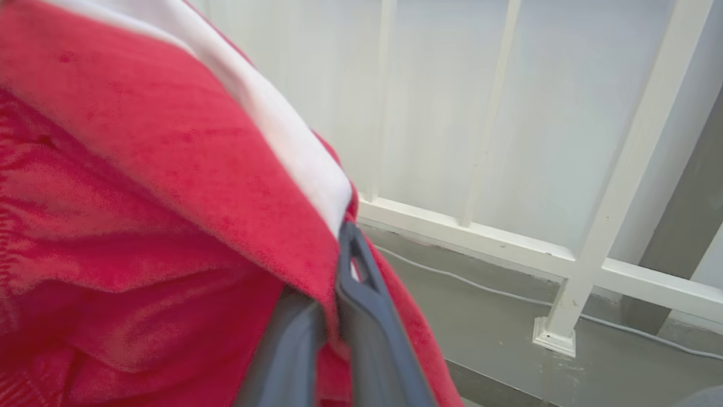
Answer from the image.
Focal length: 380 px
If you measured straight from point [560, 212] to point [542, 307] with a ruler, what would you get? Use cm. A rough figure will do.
22 cm
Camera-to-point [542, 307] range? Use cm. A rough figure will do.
82 cm
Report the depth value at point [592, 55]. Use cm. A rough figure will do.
75 cm
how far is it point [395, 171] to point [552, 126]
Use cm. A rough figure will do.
37 cm
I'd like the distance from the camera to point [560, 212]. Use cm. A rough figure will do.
89 cm
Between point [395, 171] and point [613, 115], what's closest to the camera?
point [613, 115]
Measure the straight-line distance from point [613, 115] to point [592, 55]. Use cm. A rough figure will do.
12 cm
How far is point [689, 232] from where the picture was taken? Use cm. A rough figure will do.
74 cm
